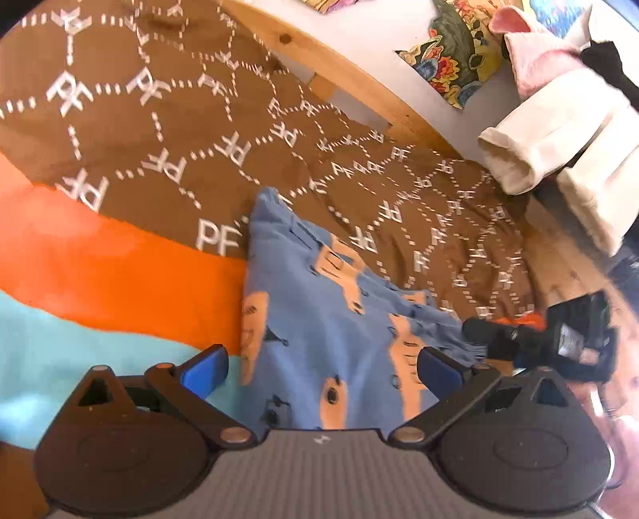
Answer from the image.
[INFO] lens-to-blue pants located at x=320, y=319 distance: 16.6 cm
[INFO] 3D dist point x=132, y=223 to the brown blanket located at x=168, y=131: 9.1 cm
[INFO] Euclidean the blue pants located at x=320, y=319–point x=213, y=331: 6.0 cm
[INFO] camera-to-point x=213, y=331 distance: 15.0 cm
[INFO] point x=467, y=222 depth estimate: 46.5 cm
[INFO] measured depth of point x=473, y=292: 40.3 cm
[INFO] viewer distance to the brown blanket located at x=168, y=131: 18.9 cm
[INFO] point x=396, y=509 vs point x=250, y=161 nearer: Point x=396, y=509
